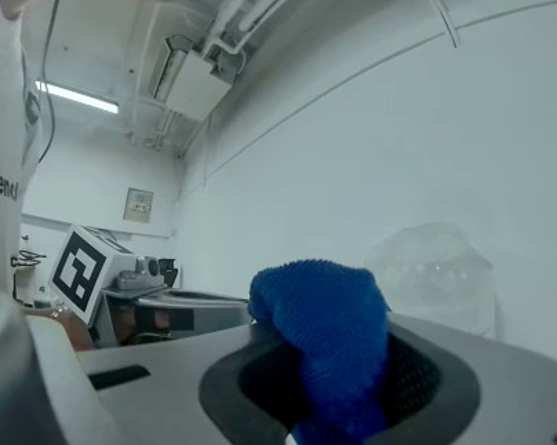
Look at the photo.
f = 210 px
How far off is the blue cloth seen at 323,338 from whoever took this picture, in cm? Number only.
6.9

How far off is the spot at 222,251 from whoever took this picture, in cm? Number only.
171.7

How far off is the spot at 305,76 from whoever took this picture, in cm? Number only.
111.2

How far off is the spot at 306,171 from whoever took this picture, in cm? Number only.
96.1

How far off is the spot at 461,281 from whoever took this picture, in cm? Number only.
24.2

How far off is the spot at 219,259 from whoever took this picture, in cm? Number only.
174.4

